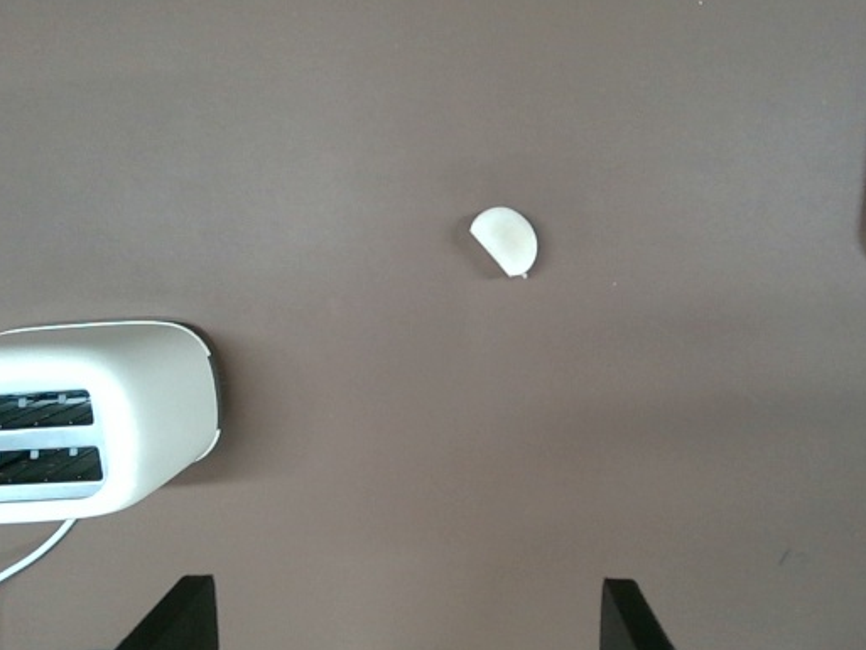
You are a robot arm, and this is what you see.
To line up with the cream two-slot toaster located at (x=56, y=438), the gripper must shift left.
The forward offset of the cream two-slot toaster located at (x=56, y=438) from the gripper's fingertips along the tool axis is 309 millimetres.
